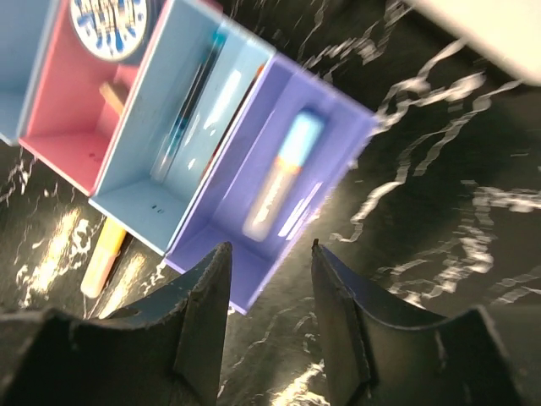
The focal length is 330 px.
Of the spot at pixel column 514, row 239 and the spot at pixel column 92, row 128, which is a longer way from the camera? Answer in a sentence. The spot at pixel column 92, row 128 sits farther back.
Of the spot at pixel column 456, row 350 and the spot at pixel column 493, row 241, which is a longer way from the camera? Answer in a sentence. The spot at pixel column 493, row 241 sits farther back.
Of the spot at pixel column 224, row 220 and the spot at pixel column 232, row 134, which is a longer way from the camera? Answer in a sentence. The spot at pixel column 224, row 220 sits farther back.
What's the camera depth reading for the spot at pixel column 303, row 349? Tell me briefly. Roughly 33.5 centimeters from the viewpoint.
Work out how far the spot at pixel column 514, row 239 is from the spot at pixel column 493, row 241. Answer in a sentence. The distance is about 1.5 centimeters.
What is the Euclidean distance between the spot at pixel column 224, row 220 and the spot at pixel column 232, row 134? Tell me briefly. Around 11.4 centimeters, point to point.
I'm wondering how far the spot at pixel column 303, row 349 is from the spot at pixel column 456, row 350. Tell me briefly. Best guess: 32.5 centimeters.
